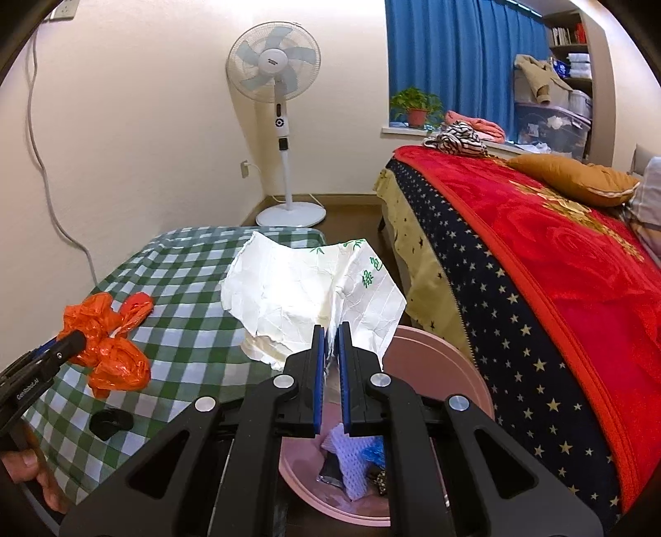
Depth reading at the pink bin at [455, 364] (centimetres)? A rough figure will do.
About 28 cm from the camera.
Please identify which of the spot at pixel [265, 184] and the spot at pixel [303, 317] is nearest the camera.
The spot at pixel [303, 317], I think.
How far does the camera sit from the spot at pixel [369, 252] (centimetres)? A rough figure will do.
Approximately 16 cm.
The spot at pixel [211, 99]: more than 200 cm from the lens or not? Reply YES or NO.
NO.
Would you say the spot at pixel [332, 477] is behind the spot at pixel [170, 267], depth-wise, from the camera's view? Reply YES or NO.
NO.
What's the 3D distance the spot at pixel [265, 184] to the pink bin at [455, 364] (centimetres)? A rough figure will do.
My estimate is 153 cm.
